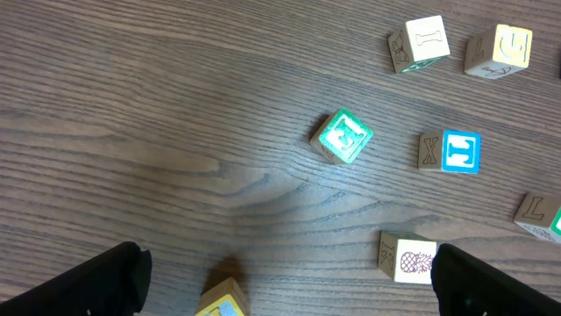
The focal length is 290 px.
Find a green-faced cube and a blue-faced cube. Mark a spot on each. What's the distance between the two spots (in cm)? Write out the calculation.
Green-faced cube: pixel (342, 137), depth ≈ 20.1 cm
Blue-faced cube: pixel (449, 147), depth ≈ 21.0 cm
Offset across the image ≈ 8.2 cm
Depth offset = 21.0 − 20.1 = 0.9 cm
Total distance = √(offset across the image² + depth offset²) = √(8.2² + 0.9²) = 8.2 cm
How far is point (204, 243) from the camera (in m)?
0.218
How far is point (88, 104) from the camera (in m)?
0.214
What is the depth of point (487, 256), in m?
0.242
